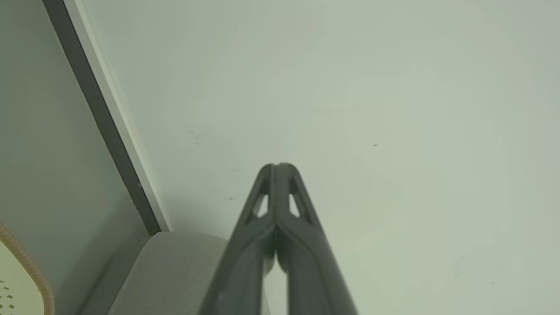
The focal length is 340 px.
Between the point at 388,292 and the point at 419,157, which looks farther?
the point at 388,292

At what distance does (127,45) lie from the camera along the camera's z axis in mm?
588

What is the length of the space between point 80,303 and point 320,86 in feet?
2.10

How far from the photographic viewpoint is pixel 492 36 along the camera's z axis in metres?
0.51

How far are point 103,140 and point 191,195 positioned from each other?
22.7cm

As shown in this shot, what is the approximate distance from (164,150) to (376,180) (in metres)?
0.45

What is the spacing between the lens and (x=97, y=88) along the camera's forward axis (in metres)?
0.63

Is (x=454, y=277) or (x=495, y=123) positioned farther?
(x=454, y=277)

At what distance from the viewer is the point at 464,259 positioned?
0.75m

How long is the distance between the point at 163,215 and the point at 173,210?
3.6cm

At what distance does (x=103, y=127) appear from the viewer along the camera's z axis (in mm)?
676

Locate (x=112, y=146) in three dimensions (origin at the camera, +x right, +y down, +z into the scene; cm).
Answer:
(-36.0, -2.4, 70.1)

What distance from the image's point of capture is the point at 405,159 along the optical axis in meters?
0.64

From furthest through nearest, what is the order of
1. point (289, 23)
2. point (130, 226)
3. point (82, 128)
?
1. point (130, 226)
2. point (82, 128)
3. point (289, 23)

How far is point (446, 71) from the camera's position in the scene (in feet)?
1.82

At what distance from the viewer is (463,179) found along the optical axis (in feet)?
2.12

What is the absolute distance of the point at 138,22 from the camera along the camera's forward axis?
0.57m

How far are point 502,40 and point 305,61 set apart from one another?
31.4cm

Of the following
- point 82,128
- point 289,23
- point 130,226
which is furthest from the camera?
point 130,226

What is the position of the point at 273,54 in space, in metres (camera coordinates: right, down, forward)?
(-0.010, -0.186, 0.596)

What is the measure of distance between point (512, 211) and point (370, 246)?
0.981ft

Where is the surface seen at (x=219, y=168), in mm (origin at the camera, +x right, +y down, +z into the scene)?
(-132, 24, 727)

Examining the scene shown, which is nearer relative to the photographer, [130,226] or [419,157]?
[419,157]
